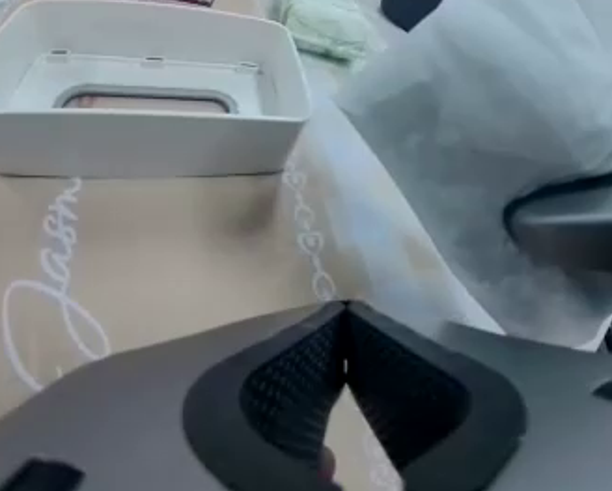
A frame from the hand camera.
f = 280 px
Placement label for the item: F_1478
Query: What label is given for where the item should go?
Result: The item should go to the place labelled F_1478.
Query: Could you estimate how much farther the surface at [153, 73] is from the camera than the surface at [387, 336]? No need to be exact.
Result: Estimated 12 centimetres.
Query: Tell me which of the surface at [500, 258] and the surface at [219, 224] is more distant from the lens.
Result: I think the surface at [219, 224].
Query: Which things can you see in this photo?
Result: There is a white box-like container, a pale green packet or bundle, translucent whitish plastic-like sheeting, a tan surface with white lettering, and dark gripper jaws.
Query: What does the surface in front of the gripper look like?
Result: It is a tan, flat surface decorated with white cursive-style lettering.
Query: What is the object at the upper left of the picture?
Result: A white plastic box-like container
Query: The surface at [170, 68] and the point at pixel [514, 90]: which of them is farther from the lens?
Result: The surface at [170, 68], by depth.
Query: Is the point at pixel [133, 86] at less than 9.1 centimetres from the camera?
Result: No.
